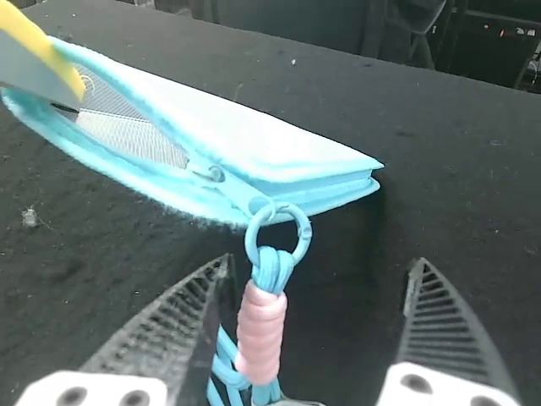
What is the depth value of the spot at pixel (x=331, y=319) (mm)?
216 mm.
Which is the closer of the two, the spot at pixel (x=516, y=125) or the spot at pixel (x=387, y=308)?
The spot at pixel (x=387, y=308) is the nearer one.
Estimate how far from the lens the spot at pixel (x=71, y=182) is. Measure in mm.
It's roughly 301 mm from the lens.
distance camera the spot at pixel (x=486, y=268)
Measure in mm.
The camera is 235 mm from the spot at pixel (x=486, y=268).
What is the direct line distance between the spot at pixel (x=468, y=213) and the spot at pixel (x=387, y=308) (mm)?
Best guess: 99 mm.
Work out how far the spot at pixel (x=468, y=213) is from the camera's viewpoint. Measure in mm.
About 266 mm.
